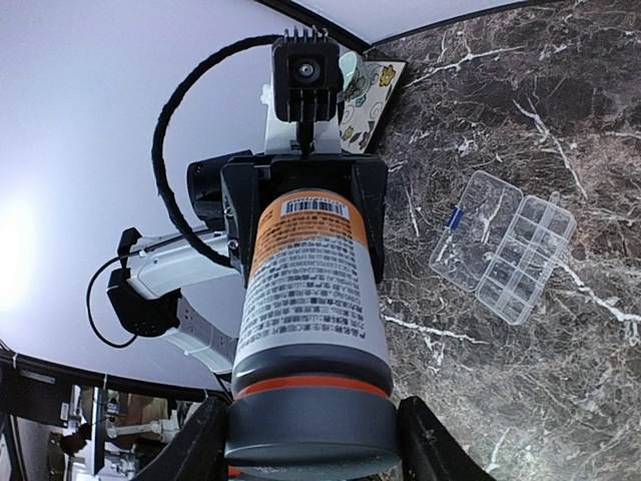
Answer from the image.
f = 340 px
**Question:** How far back from the lens is point (426, 381)? [centimetres] Digits only.
**Answer:** 38.8

**Question:** Could you check if point (430, 365) is closer to the camera than 30 centimeters?
**Answer:** no

**Question:** Is point (281, 444) nearer the camera than point (210, 339), or is it the reverse?
**Answer:** point (281, 444)

**Question:** What's the z-distance of point (251, 275) from the camera? [centimetres] Digits only.
**Answer:** 12.7

**Question:** Tell me the distance from the viewpoint to point (178, 51). [centimetres] Digits only.
**Answer:** 63.1

**Question:** What is the direct line distance between point (605, 221) and point (426, 381)? [centimetres] Digits only.
**Answer:** 27.7

